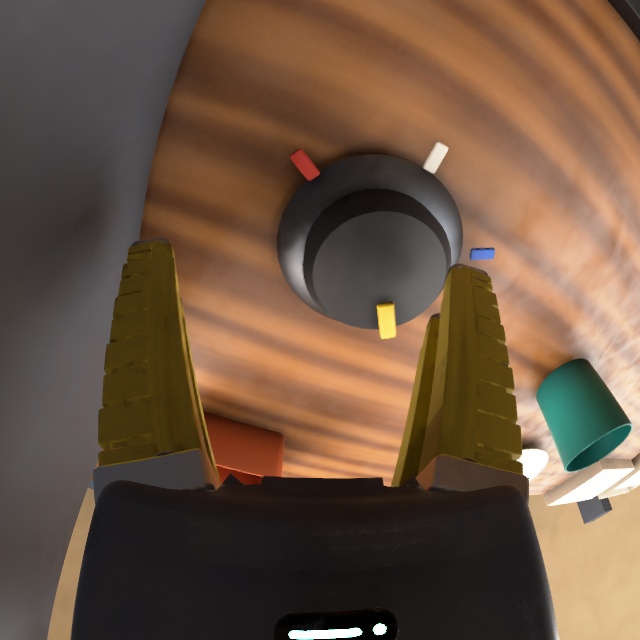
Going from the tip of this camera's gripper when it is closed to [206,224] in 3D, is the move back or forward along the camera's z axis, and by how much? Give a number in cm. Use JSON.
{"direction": "forward", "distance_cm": 5.1}

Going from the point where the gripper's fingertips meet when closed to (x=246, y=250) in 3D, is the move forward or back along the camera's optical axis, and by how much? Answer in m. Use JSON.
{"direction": "forward", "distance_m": 0.063}

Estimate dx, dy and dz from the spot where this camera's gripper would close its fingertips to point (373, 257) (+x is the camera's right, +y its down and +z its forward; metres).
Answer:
(0.032, -0.017, 0.016)

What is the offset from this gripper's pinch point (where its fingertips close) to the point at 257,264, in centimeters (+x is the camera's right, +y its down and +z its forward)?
(-3.9, -2.3, 7.0)

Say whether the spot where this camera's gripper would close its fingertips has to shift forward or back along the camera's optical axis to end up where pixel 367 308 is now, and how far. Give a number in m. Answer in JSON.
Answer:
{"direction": "forward", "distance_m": 0.037}

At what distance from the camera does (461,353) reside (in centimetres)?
9.0

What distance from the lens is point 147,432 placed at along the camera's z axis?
5.8 centimetres

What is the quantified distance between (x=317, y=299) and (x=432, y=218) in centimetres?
8.0

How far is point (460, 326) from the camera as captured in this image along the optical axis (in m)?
0.101

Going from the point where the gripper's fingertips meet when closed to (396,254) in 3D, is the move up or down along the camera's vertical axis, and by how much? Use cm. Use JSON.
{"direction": "up", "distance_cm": 1.9}

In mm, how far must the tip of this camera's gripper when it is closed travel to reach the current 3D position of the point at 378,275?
43

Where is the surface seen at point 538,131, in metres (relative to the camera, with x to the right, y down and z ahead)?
(0.143, -0.123, 0.149)

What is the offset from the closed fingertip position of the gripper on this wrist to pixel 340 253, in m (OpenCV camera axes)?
(0.015, -0.019, 0.017)

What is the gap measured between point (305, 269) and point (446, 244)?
0.081 meters

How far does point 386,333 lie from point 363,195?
81mm

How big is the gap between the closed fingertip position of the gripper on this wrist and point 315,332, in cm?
11.0

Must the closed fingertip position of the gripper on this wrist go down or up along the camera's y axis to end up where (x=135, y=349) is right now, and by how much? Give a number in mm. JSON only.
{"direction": "down", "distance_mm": 23}

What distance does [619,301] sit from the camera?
0.228 meters

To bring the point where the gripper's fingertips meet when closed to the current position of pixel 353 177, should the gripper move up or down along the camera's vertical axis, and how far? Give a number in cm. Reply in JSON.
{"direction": "up", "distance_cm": 6.3}

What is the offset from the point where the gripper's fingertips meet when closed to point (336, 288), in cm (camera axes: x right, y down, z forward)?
(1.3, -0.2, 3.0)
